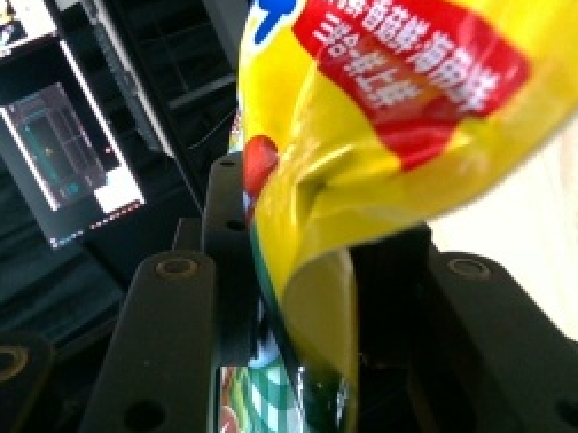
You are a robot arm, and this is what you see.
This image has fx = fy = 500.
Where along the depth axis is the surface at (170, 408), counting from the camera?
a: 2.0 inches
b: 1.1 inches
a: 2.0 inches
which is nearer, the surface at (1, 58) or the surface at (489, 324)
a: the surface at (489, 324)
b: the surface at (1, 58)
a: the surface at (489, 324)
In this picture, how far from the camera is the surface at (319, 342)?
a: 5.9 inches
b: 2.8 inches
b: 2.8 inches
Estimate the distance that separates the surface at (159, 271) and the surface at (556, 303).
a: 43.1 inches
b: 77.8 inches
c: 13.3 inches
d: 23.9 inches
c: 13.3 inches
